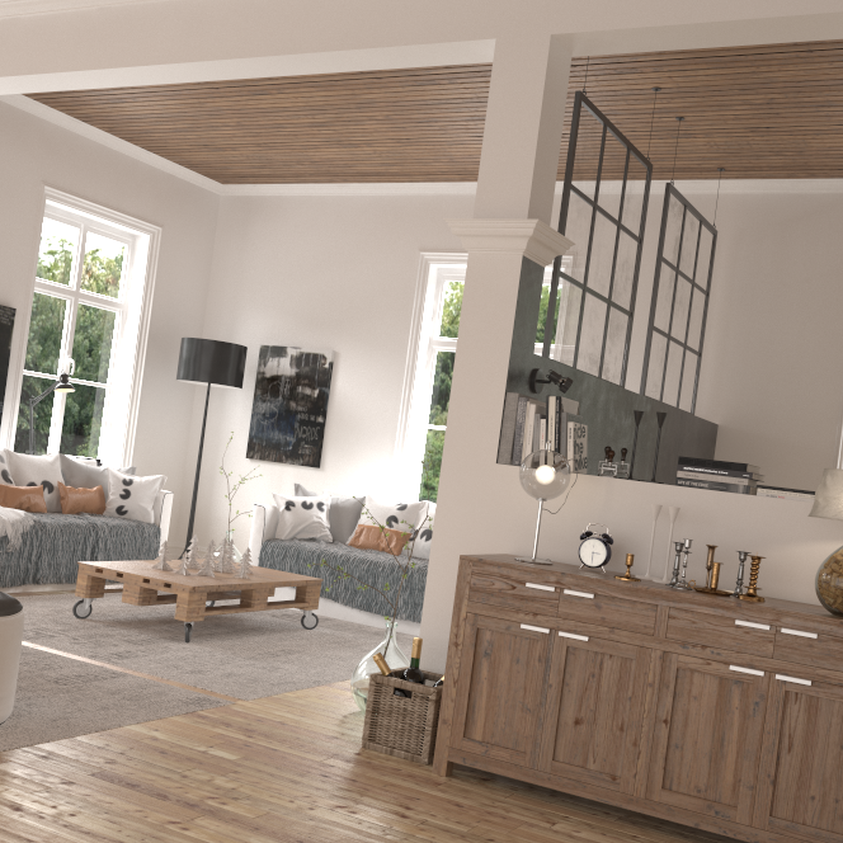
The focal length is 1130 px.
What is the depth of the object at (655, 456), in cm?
408.9
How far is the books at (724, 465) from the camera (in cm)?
396.6
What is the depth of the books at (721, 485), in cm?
396.2
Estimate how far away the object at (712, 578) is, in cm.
358.5
